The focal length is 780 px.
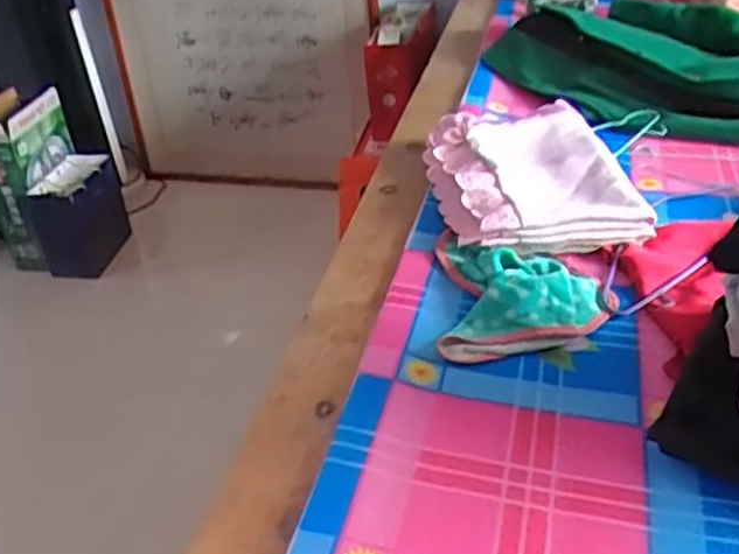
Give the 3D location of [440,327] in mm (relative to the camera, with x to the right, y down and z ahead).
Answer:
(80, 57, 876)

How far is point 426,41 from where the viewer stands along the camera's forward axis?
5.883 ft

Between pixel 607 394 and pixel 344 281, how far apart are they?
34.2cm

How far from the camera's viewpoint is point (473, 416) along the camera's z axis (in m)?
0.768

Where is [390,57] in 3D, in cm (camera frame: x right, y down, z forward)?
(4.9, -51.2, 181.8)

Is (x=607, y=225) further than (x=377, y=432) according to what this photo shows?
Yes

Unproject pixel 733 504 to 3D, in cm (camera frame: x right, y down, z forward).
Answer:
(31.3, 19.6, 66.9)

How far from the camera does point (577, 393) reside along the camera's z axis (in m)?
0.799

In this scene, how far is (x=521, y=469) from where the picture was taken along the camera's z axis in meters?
0.705

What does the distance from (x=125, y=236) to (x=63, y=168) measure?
264 millimetres

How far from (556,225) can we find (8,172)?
1.678 m

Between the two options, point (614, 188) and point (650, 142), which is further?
point (650, 142)

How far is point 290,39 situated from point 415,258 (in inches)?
58.39

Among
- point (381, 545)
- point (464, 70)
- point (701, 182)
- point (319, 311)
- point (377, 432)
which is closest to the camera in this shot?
point (381, 545)

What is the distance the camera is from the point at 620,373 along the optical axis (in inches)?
31.74

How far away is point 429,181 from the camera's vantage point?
3.593ft

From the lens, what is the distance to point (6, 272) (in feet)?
7.596

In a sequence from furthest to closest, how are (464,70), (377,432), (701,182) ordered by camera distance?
(464,70), (701,182), (377,432)

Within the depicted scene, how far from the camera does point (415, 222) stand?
102.6 centimetres

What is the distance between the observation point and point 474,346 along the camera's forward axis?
2.758ft

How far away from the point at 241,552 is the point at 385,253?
475 millimetres

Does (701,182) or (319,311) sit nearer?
(319,311)

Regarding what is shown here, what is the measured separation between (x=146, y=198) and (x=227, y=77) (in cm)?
46.3
